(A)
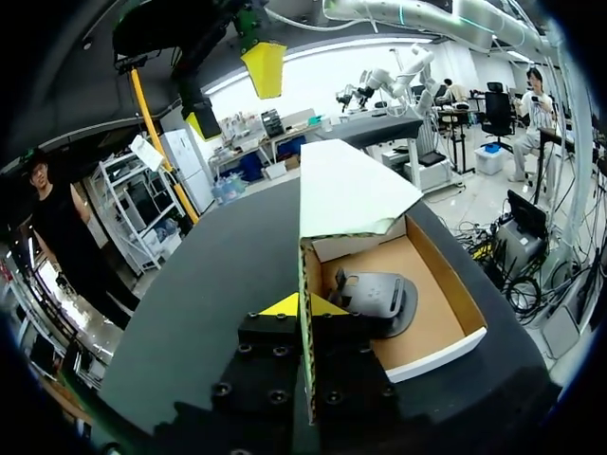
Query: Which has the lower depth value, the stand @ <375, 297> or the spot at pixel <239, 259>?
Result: the stand @ <375, 297>
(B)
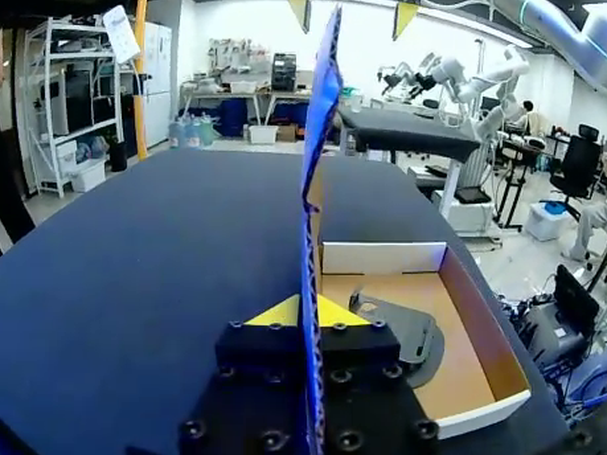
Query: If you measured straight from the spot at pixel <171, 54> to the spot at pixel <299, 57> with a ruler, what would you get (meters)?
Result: about 2.21 meters
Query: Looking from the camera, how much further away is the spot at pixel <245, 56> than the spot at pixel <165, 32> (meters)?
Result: about 0.90 meters
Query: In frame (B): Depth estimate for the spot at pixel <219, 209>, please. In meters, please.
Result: about 0.42 meters
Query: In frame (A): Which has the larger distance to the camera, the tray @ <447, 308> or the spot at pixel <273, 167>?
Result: the spot at pixel <273, 167>
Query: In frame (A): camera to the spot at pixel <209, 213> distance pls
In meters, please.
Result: about 0.74 meters
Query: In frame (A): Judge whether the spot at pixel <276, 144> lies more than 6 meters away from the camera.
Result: no
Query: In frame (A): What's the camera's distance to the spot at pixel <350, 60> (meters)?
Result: about 3.49 meters
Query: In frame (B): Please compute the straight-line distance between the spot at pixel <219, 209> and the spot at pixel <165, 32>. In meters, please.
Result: about 4.63 meters
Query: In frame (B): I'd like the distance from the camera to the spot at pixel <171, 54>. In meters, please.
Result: about 3.59 meters
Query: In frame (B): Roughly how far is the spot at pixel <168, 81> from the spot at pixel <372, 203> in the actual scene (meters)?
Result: about 4.60 meters
